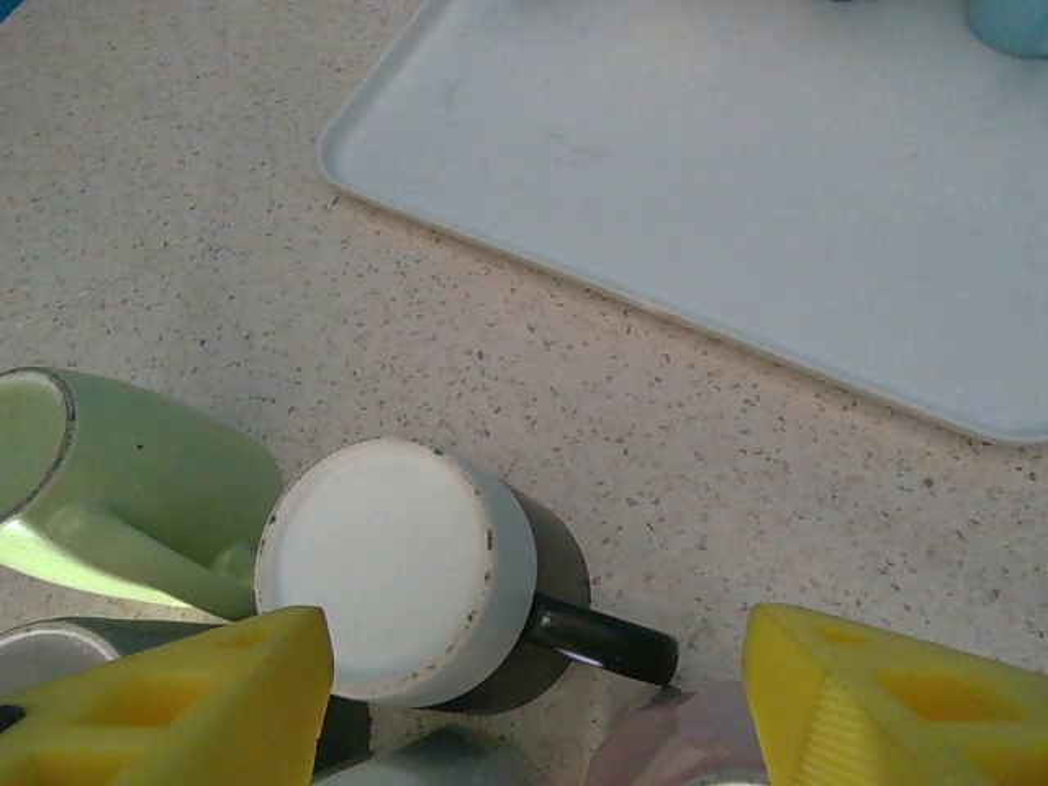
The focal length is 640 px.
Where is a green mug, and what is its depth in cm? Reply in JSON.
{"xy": [136, 498], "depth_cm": 21.3}
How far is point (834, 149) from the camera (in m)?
0.296
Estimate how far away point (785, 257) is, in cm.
28.1
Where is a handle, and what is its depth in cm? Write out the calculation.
Location: (598, 639)
Endpoints: (528, 617), (677, 665)
Span in the image = sqrt((677 - 528)**2 + (665 - 617)**2) = 157 px
Real span ~ 4.8 cm
Depth = focal length * real span / span in the image = 640 * 4.8 / 157 = 19.6 cm
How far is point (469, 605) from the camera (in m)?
0.156
